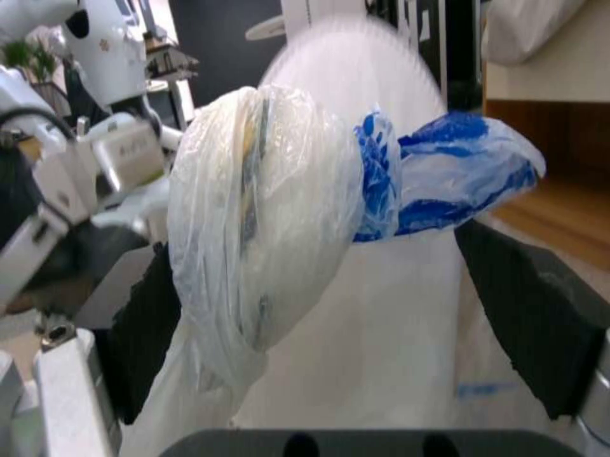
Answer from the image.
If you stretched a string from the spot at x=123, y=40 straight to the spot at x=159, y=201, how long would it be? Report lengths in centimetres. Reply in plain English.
A string stretched from the spot at x=123, y=40 to the spot at x=159, y=201 would measure 47.9 centimetres.
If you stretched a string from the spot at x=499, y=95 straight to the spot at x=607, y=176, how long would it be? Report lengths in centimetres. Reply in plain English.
A string stretched from the spot at x=499, y=95 to the spot at x=607, y=176 would measure 31.9 centimetres.
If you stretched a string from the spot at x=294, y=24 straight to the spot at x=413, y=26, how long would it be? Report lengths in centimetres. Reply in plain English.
A string stretched from the spot at x=294, y=24 to the spot at x=413, y=26 would measure 63.4 centimetres.
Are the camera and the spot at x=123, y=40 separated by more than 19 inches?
Yes.
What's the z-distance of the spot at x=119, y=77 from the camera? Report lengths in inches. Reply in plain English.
From the lens, the spot at x=119, y=77 is about 47.0 inches away.
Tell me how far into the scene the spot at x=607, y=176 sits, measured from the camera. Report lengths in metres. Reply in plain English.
The camera sees the spot at x=607, y=176 at a depth of 0.795 metres.
